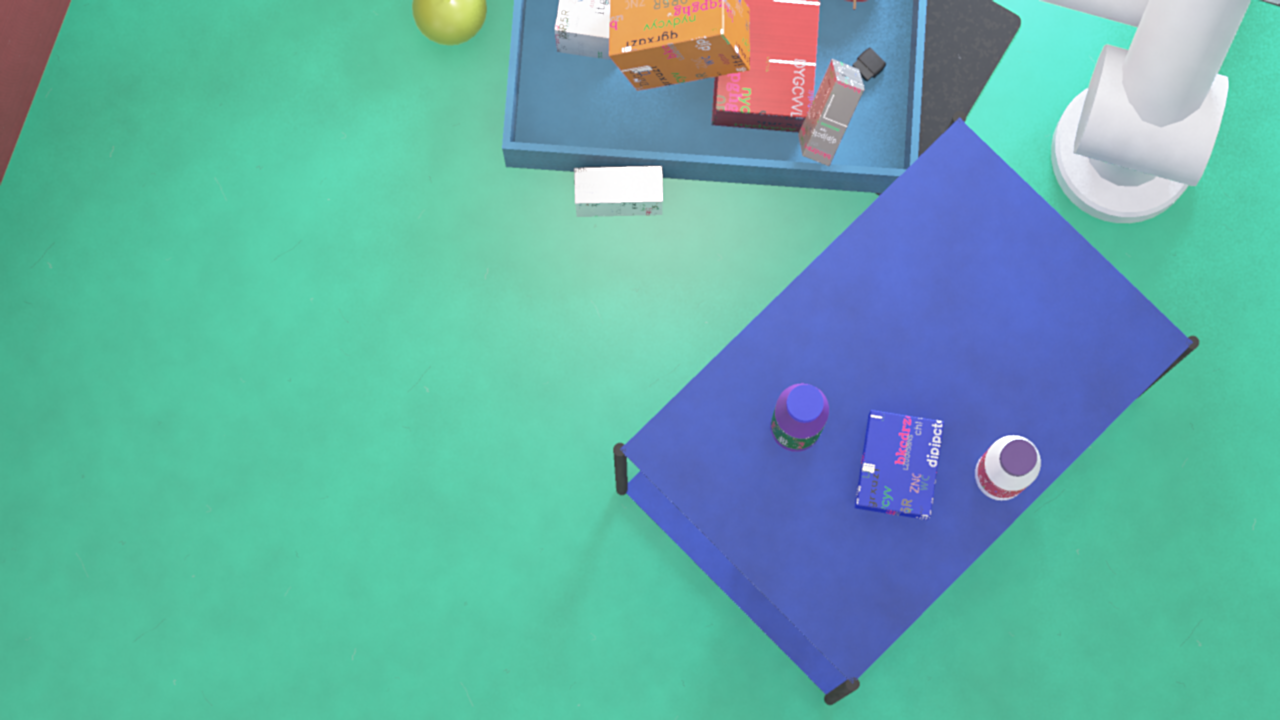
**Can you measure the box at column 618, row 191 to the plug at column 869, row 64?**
Roughly 0.9 feet.

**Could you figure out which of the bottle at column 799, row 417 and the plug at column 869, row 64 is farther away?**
The plug.

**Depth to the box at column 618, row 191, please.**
Roughly 8.5 feet.

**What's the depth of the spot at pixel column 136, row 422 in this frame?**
Roughly 8.6 feet.

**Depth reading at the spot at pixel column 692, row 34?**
Roughly 8.3 feet.

